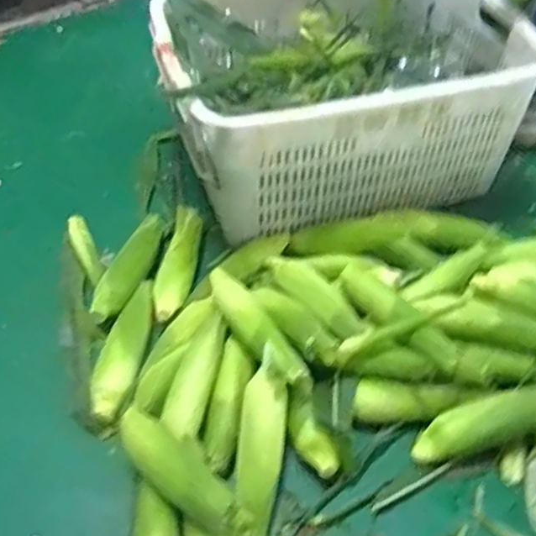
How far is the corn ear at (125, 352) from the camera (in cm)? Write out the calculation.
Edge pixels: (149, 281), (97, 420)
True size ≈ 22.0 cm
Size in the image = sqrt((149 - 97)^2 + (420 - 281)^2) = 148 px
Focal length ≈ 650 px
Distance = focal length * true size / size in the image = 650 * 22.0 / 148 = 96.6 cm
